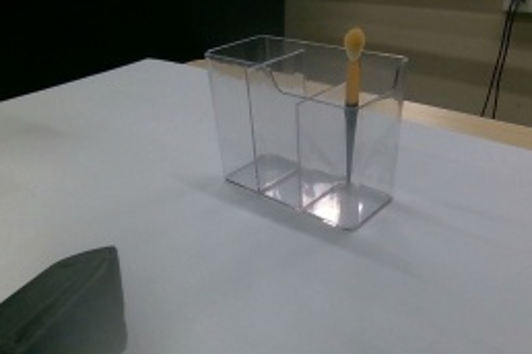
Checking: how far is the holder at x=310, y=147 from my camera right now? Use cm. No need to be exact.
28 centimeters
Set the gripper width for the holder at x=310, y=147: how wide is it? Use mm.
128 millimeters
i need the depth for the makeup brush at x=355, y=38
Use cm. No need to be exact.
20 centimeters
